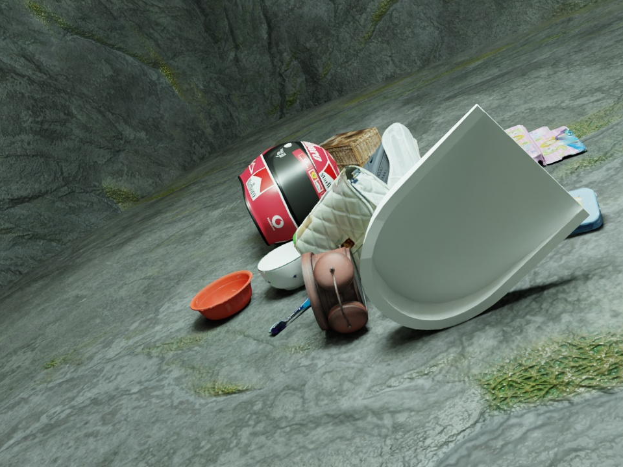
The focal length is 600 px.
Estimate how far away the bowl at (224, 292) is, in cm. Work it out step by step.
Opposite edges: (190, 308), (252, 274)
Real span ≈ 13.4 cm
Span in the image = √((252 - 190)² + (308 - 274)²) = 71 px
Depth = focal length × real span / span in the image = 600 × 13.4 / 71 = 113.2 cm
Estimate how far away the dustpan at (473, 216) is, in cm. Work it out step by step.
Opposite edges: (381, 311), (536, 161)
Real span ≈ 26.5 cm
Span in the image = √((536 - 381)² + (311 - 161)²) = 216 px
Depth = focal length × real span / span in the image = 600 × 26.5 / 216 = 73.6 cm
